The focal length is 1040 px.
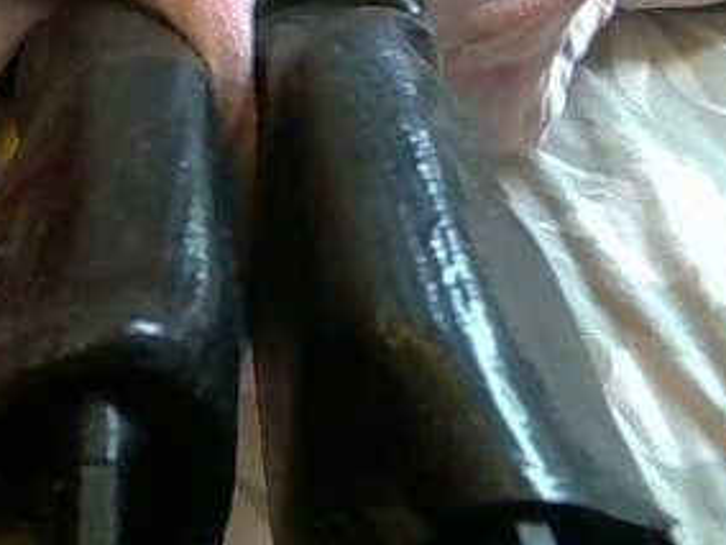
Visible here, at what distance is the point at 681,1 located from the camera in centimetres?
50.6

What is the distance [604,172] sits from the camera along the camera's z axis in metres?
0.462

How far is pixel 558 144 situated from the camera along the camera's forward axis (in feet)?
1.523

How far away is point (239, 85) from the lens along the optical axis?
0.072 metres

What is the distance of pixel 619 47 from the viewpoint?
505 millimetres

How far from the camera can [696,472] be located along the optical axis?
401 mm

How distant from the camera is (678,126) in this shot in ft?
1.599

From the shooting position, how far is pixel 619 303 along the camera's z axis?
43.0cm
